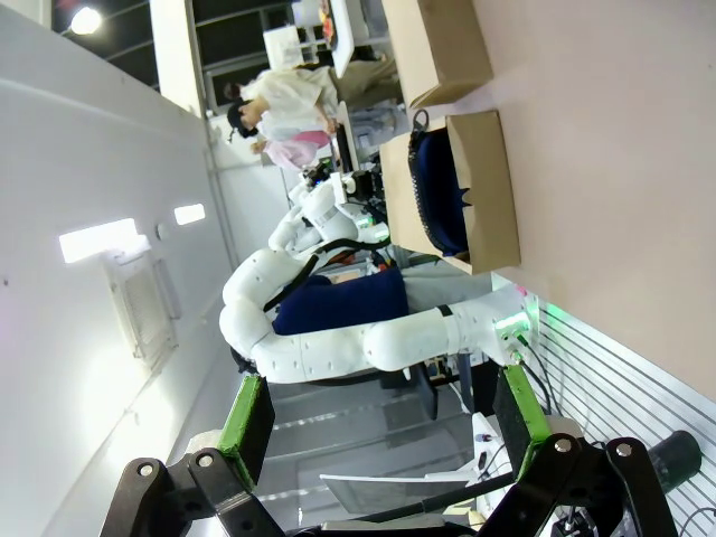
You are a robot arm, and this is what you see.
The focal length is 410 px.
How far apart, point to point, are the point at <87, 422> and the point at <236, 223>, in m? 4.69 m
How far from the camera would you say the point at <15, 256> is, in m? 1.49 m
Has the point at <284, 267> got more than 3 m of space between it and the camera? No
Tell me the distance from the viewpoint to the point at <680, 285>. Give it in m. 0.29 m
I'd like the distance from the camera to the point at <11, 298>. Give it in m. 1.42 m
